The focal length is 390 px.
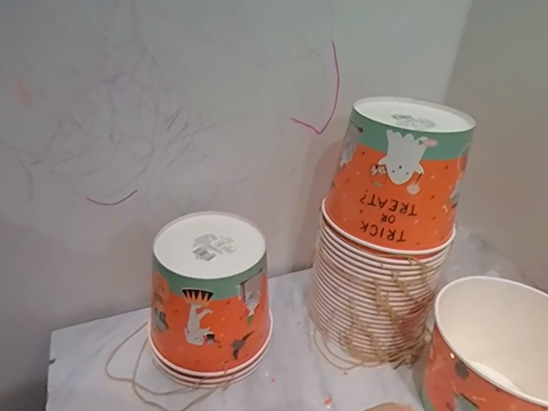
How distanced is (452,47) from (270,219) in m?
0.359

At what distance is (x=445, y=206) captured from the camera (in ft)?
1.373

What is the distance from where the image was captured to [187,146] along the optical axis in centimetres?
48.5

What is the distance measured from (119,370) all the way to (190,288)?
17.8 cm

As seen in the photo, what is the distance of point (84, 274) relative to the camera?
0.520 m

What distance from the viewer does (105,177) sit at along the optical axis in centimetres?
47.4

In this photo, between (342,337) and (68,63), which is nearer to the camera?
(68,63)

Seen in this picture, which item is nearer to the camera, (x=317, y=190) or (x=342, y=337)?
(x=342, y=337)

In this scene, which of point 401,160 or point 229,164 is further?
point 229,164

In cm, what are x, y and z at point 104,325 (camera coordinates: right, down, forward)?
(-23.7, 16.8, 54.5)

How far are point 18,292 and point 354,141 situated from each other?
0.460m

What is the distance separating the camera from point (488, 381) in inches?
13.90

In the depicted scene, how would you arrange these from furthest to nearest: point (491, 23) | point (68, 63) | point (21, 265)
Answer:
point (491, 23)
point (21, 265)
point (68, 63)

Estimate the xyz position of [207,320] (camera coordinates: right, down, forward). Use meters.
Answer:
(-0.073, 0.126, 0.427)

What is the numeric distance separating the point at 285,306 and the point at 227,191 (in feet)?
0.654

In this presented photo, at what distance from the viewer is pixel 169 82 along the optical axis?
1.430ft

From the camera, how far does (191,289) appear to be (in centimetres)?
40.9

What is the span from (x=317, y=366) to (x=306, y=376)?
22 millimetres

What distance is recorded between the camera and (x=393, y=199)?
1.340ft

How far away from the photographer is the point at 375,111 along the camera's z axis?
1.453 feet

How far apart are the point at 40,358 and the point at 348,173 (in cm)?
49.9

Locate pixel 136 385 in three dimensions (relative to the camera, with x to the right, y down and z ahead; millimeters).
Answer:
(-165, 216, 468)

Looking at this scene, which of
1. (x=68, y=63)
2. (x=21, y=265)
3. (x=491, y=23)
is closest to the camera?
(x=68, y=63)
